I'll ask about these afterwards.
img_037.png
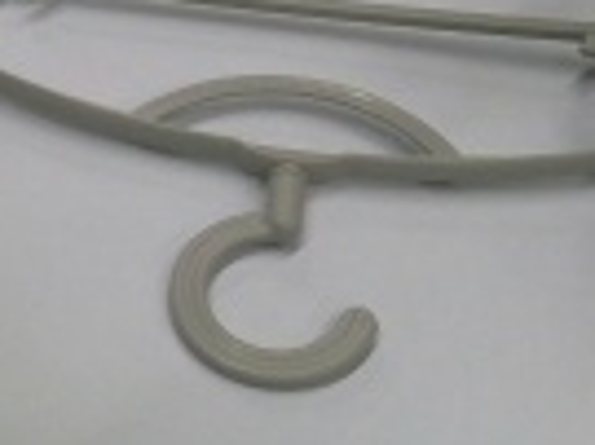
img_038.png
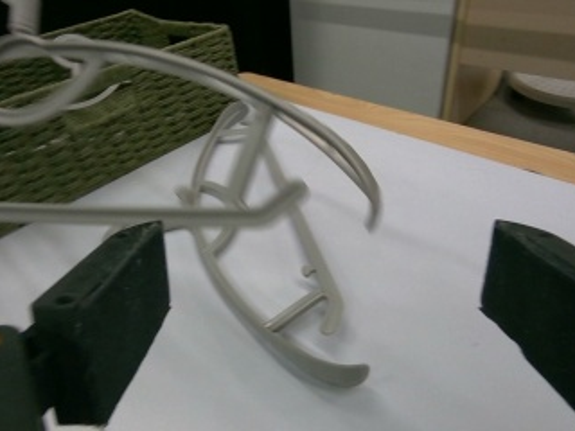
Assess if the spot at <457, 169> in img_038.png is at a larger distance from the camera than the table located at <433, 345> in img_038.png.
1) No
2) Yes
2)
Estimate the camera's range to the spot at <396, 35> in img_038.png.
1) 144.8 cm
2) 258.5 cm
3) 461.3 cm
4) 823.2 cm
1)
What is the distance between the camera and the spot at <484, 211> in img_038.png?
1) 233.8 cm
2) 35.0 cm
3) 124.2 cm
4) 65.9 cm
2)
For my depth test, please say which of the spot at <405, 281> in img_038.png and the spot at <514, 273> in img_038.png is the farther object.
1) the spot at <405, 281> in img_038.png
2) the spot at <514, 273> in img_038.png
1)
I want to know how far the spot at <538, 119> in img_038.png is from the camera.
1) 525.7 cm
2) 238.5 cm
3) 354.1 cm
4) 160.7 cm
4)
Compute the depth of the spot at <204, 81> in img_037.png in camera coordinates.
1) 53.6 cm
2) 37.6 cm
2)
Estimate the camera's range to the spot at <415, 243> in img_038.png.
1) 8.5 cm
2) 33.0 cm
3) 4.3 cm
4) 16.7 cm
2)
